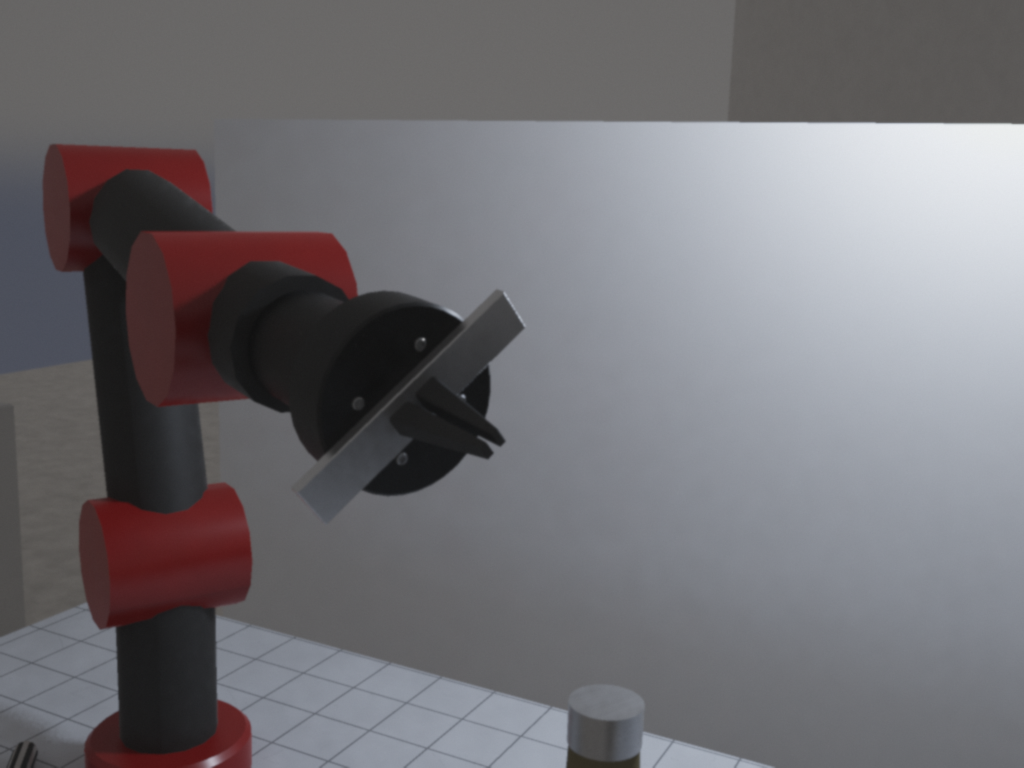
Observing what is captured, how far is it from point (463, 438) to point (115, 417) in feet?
1.382

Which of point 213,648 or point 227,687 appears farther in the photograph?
point 227,687

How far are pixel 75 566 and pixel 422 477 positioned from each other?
2.773 m

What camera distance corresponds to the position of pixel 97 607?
0.733m

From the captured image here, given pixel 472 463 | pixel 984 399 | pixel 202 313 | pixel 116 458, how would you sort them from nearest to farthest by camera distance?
pixel 202 313 < pixel 116 458 < pixel 984 399 < pixel 472 463

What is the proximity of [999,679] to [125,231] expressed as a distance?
0.758 metres

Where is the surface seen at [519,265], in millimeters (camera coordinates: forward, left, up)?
(1047, -7, 114)

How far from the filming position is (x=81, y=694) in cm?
90.5

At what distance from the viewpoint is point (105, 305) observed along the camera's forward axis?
0.737 m

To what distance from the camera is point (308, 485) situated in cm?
41.0

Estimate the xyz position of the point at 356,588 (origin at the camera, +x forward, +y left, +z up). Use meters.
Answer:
(1.199, 0.171, -0.225)

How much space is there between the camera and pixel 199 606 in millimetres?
747

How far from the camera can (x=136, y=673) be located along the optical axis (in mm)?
742

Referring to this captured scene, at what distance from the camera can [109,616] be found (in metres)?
0.708

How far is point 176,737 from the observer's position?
2.468 ft

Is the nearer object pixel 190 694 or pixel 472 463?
pixel 190 694

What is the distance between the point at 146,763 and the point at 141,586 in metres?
0.129

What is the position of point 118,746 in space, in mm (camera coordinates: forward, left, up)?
(759, 274, -252)

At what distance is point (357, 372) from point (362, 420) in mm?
19

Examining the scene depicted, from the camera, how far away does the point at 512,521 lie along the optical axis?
1.094m

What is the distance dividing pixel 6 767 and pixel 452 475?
0.489m

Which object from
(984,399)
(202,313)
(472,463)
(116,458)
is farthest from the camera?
(472,463)

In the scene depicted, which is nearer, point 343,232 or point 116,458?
point 116,458
